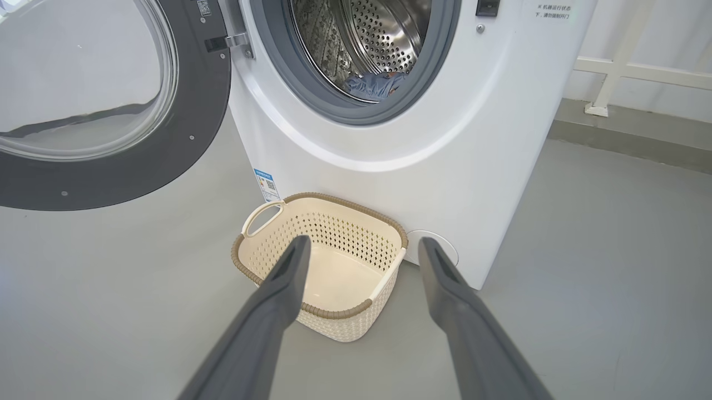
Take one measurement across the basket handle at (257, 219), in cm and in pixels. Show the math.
Real size ≈ 9.6 cm
Opposite edges: (241, 233), (282, 200)
Apparent size = √((282 − 241)² + (233 − 200)²) = 53 px
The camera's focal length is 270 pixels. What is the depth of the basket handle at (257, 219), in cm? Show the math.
Depth = focal length × real size ÷ apparent size = 270 × 9.6 ÷ 53 = 48.9 cm
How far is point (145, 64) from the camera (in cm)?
36.9
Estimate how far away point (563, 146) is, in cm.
84.0
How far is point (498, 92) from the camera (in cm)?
27.8
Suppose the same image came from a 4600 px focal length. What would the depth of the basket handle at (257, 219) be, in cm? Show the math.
Depth = focal length × real size ÷ apparent size = 4600 × 9.6 ÷ 53 = 833.2 cm
